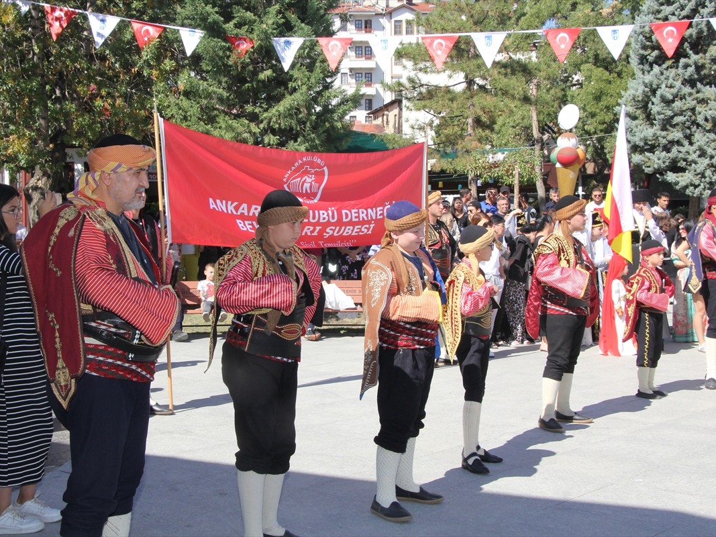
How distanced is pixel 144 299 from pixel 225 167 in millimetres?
6835

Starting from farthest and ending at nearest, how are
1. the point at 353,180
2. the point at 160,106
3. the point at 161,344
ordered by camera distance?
the point at 160,106
the point at 353,180
the point at 161,344

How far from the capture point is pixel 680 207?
26.8m

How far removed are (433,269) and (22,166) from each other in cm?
1307

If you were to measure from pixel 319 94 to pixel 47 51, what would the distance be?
20.5 feet

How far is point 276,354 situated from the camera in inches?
146

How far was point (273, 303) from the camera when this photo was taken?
11.7ft

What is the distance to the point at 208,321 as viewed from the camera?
11607mm

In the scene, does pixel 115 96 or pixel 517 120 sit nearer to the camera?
pixel 115 96

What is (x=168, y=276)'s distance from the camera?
396 centimetres

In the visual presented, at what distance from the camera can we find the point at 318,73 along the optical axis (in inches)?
723

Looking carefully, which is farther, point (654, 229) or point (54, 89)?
point (54, 89)

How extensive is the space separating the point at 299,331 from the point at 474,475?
2.12 metres

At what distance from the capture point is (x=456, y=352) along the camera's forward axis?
541 centimetres

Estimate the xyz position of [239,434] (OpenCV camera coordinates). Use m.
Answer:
(-0.58, 0.81, 3.74)

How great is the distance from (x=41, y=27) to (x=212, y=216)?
8929mm

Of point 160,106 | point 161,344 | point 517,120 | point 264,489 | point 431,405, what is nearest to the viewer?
point 161,344

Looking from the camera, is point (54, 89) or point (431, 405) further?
point (54, 89)

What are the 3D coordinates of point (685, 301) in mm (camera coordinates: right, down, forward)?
(4653, 463, 11017)

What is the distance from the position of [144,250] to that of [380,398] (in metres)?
1.82

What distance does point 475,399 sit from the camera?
5.31 m

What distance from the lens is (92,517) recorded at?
2.94 m

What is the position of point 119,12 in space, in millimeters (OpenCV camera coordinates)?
(-5311, -5708, 16991)
